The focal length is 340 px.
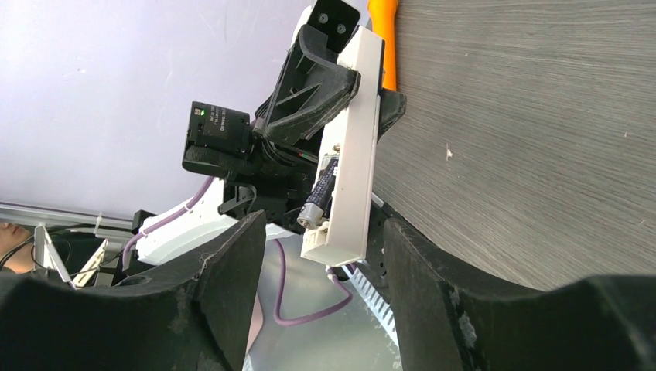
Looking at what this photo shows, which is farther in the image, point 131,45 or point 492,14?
point 131,45

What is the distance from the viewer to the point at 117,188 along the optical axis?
2.119ft

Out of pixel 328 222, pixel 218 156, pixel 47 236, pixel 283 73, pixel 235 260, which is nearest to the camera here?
pixel 235 260

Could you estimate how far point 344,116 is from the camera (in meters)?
0.184

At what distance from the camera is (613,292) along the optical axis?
0.114ft

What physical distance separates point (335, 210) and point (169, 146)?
0.592 m

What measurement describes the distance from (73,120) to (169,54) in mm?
200

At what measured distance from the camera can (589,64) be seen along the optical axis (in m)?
0.296

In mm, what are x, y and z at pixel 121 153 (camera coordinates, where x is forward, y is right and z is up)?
(623, -391, 63)

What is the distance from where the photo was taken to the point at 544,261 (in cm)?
29.2

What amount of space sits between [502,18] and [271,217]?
351 millimetres

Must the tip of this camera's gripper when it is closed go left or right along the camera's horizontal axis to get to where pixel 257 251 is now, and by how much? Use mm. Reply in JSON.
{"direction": "left", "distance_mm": 26}

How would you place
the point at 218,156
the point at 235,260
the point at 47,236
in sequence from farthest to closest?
the point at 47,236
the point at 218,156
the point at 235,260

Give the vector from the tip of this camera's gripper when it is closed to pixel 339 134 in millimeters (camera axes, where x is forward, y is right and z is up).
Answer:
(33, 8, 45)

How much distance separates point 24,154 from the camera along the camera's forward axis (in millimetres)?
571

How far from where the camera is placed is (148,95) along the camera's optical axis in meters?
0.599

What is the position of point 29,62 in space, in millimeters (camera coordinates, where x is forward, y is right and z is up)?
(520, -471, 195)

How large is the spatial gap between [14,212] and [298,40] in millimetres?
656

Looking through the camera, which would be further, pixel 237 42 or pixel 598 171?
pixel 237 42

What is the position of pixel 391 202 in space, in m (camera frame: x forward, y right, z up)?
(0.466, 0.086, -0.021)

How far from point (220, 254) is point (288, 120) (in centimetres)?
12.8

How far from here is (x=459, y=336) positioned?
0.214 feet

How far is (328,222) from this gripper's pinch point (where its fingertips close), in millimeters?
11

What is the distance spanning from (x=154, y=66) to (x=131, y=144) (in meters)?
0.152

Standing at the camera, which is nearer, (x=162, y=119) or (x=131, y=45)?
(x=131, y=45)

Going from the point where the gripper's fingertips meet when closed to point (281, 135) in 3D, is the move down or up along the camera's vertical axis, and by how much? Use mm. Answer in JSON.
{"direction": "up", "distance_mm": 51}

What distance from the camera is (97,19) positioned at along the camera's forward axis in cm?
52.5
